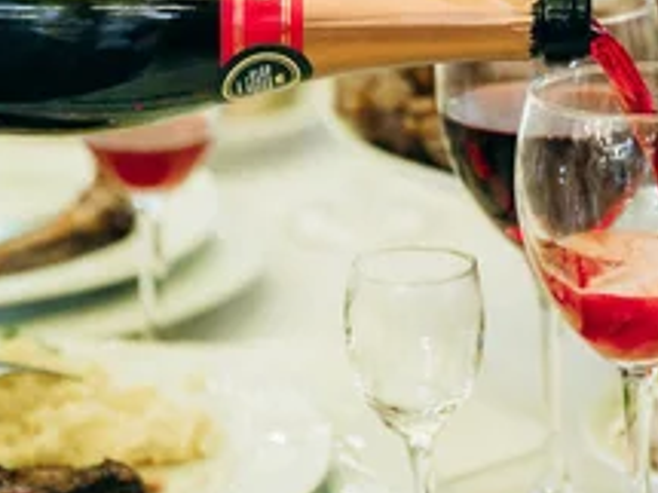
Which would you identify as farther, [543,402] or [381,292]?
[543,402]

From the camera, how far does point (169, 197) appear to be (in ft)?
4.94

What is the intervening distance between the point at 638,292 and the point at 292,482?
22 centimetres

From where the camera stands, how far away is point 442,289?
990 millimetres

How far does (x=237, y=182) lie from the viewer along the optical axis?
5.52ft

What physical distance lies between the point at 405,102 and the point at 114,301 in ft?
0.81

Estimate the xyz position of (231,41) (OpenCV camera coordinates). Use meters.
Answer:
(-0.05, -0.11, 1.08)

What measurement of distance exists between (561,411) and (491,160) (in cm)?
16

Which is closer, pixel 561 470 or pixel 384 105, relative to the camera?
pixel 561 470

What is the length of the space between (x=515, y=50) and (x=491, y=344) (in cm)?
37

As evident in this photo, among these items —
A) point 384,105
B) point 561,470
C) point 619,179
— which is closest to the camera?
point 619,179

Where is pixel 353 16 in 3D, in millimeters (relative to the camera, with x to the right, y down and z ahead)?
(12, -115, 1054)

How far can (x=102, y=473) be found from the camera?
105 centimetres

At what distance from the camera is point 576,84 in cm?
104

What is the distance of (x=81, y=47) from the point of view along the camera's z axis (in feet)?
3.55

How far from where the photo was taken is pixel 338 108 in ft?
4.61

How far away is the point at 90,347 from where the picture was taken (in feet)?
4.17

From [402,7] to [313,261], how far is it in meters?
0.48

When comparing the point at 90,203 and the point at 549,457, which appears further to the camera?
the point at 90,203

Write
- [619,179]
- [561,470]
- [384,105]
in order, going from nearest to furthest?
[619,179] → [561,470] → [384,105]

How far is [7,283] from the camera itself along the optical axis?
1421 mm

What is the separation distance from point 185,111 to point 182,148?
0.67ft

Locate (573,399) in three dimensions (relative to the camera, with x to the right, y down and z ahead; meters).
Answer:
(0.15, 0.09, 1.28)
